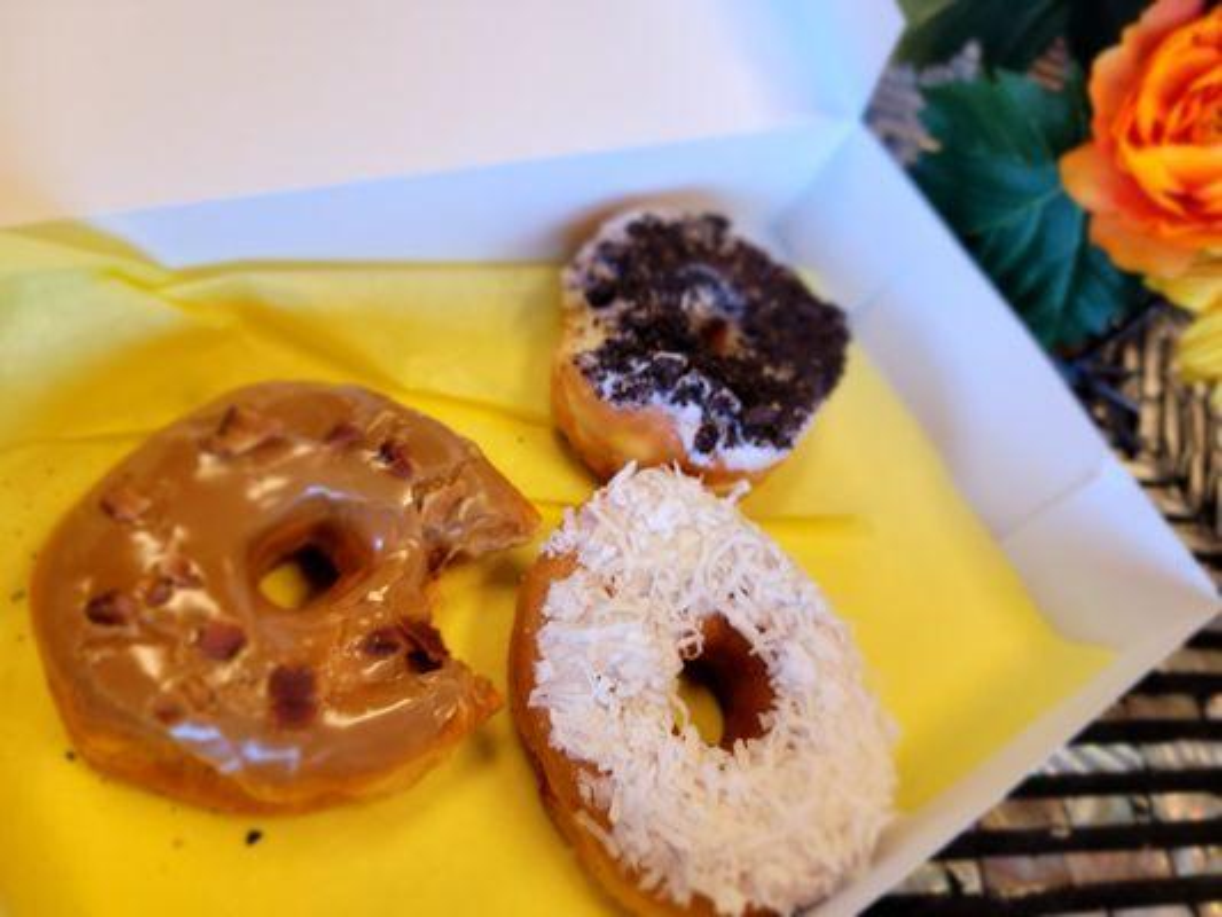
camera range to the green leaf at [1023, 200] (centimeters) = 43.7
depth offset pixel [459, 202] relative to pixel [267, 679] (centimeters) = 6.2
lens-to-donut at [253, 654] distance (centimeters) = 34.1
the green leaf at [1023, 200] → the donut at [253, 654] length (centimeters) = 22.2
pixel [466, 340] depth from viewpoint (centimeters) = 41.8
